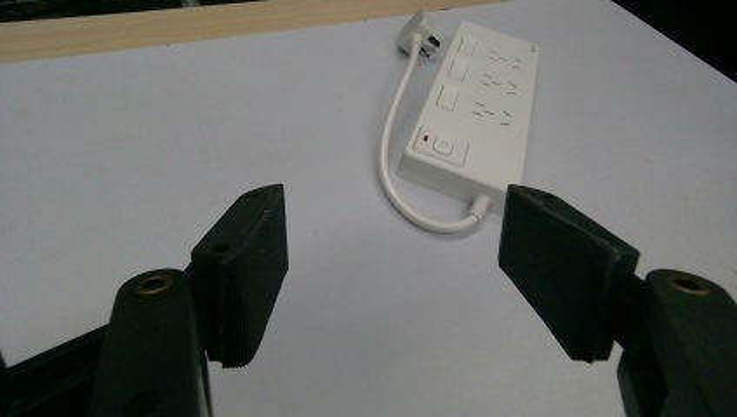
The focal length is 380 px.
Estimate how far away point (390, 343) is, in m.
0.211
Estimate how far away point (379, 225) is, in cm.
25.5
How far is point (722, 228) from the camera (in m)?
0.305
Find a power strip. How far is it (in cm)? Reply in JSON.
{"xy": [466, 146], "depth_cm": 27.6}
